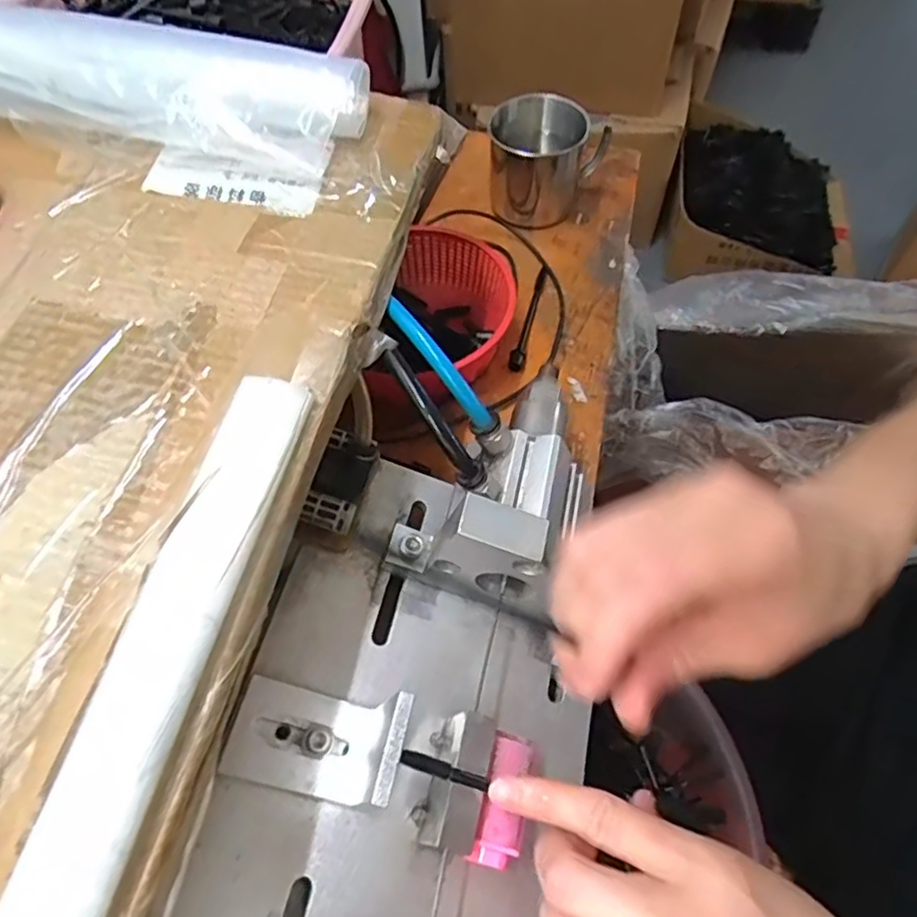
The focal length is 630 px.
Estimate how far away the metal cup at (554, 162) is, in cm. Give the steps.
Edges: (547, 92), (547, 228)
Physical size ≈ 10.5 cm
Size in pixels = 228 − 92 = 136 px
Distance from the camera = focal length × physical size ÷ size in pixels = 630 × 10.5 ÷ 136 = 48.6 cm
